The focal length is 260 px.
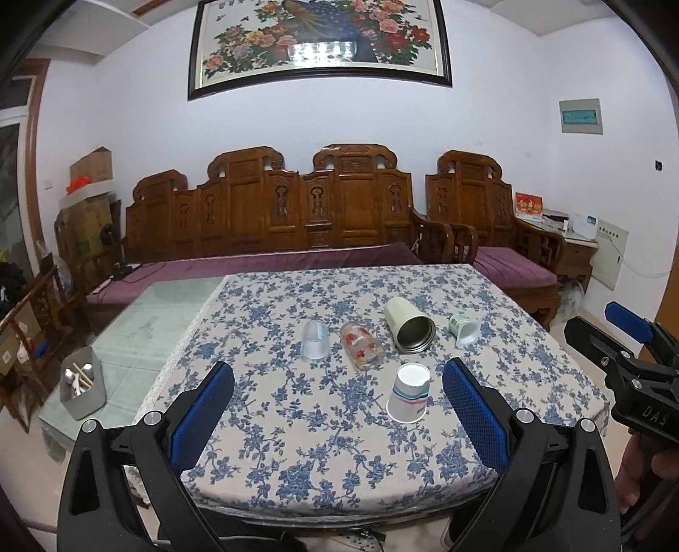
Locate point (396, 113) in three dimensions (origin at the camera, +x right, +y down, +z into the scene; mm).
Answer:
(364, -1124, 1377)

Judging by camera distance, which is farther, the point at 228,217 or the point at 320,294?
the point at 228,217

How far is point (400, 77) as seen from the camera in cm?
125.8

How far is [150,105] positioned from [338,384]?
2227 millimetres

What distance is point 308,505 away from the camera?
259 mm

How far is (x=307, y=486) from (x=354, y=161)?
1.606 m

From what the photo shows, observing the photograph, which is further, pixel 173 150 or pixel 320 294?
pixel 173 150

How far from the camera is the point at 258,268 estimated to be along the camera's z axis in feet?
4.341

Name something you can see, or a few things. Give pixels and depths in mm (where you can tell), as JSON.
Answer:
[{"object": "pale green steel tumbler", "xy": [409, 325]}, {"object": "carved wooden sofa", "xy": [272, 212], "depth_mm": 1541}, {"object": "blue-flowered tablecloth", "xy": [296, 424], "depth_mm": 384}, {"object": "small green-and-white cup", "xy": [464, 329], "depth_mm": 539}, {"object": "frosted plastic cup", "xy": [315, 340], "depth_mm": 510}, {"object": "white paper cup", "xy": [408, 393], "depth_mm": 356}]

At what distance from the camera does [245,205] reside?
4.999 ft

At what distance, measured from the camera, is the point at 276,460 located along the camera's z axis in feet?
1.059

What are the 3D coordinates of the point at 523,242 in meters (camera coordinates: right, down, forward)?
(1.262, -0.319, 1.452)

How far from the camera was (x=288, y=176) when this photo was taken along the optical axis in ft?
4.912

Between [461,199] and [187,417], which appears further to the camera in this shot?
[461,199]

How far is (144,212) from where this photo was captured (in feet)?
4.869

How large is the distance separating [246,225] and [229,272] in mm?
405

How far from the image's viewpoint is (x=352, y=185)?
59.98 inches

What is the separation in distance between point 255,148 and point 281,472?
1.665 meters
